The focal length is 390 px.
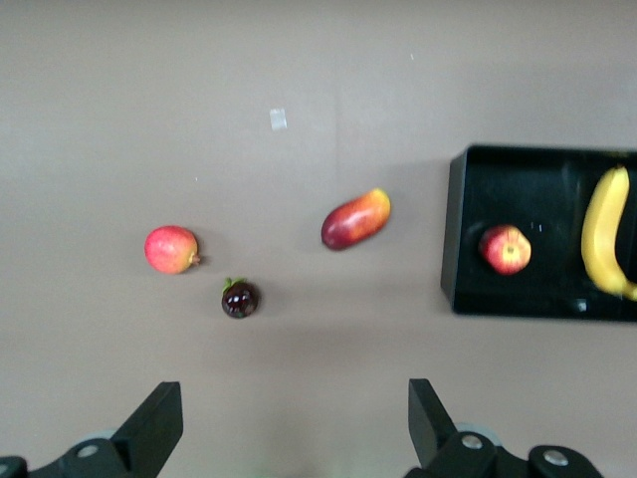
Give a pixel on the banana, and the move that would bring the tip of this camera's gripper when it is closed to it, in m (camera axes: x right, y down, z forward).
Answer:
(603, 231), offset (0.433, -0.080, 0.409)

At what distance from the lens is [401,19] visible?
585 mm

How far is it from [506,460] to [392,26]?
625 mm

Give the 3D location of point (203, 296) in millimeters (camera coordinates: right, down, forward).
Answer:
(-203, 91, 663)

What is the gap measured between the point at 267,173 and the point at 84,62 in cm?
34.5

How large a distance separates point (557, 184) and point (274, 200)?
0.454 meters

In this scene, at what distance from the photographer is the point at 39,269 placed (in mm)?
670

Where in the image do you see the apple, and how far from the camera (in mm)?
[506,250], 560 mm

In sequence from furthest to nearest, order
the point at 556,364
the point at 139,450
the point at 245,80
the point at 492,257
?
the point at 556,364
the point at 245,80
the point at 492,257
the point at 139,450

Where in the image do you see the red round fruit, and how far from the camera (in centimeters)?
(171,250), 58.6 centimeters

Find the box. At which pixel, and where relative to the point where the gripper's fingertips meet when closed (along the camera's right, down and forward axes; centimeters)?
(453, 229), offset (20.6, -8.3, 40.7)

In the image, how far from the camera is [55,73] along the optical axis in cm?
62.0

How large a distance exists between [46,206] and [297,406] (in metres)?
0.555

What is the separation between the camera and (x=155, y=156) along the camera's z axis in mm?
633

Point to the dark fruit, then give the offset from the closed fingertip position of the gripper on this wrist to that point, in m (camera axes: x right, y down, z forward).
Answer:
(239,299), offset (-0.118, 0.025, 0.438)

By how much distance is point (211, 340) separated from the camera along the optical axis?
0.674 m

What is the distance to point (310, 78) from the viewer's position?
604mm

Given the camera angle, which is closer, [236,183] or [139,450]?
[139,450]

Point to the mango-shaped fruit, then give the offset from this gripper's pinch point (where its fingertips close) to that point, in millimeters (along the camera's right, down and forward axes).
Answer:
[354,219], offset (60, -98, 411)

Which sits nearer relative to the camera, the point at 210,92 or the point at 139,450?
the point at 139,450

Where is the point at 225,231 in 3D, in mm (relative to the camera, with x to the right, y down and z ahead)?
(-161, -20, 645)

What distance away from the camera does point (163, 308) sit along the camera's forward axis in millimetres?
670

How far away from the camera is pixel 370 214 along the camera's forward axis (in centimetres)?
57.7
